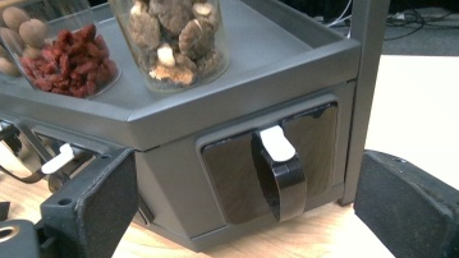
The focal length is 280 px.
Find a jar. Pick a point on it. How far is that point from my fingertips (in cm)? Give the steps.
Where the fingertips would meet: at (243, 159), depth ≈ 11.2 cm
Jar: at (169, 18), depth ≈ 15.3 cm
Forward = object depth − fingertip depth = 15.3 − 11.2 = 4.1 cm
Right of the fingertips ≈ -3.8 cm
Down from the fingertips ≈ -7.5 cm
Distance = √(forward² + right² + down²) = √(4.1² + (-3.8)² + (-7.5)²) = 9.4 cm
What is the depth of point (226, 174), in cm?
16.4
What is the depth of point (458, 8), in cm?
159.2
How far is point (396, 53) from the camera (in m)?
1.453
